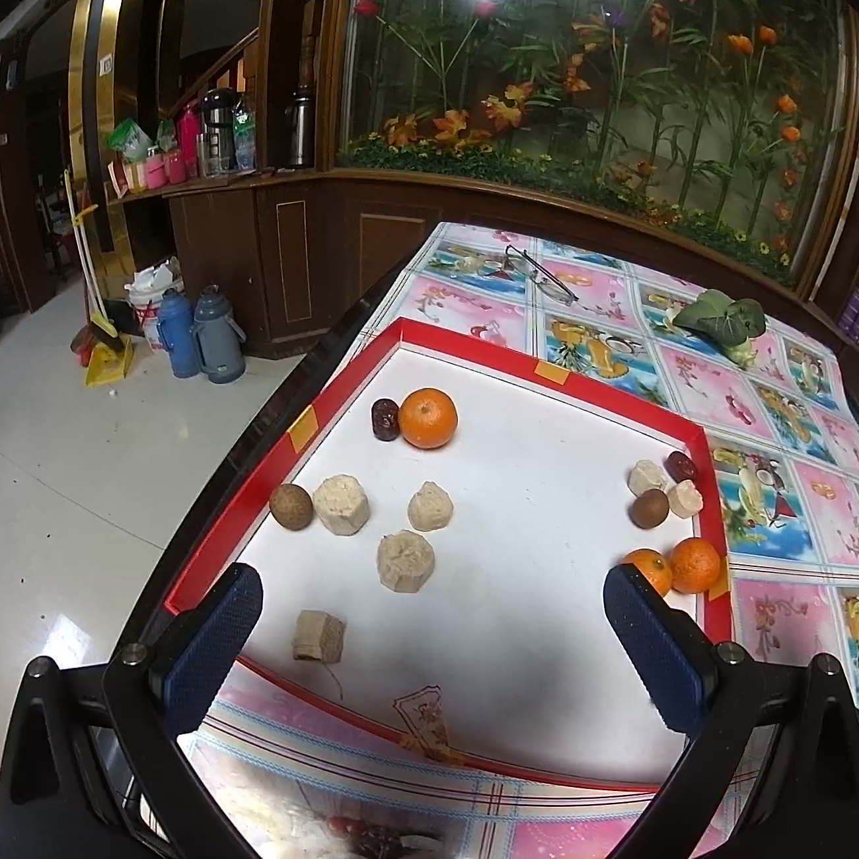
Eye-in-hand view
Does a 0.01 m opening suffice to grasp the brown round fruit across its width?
no
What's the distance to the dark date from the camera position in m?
about 0.235 m
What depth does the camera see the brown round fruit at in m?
about 0.182 m
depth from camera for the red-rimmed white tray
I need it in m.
about 0.206 m
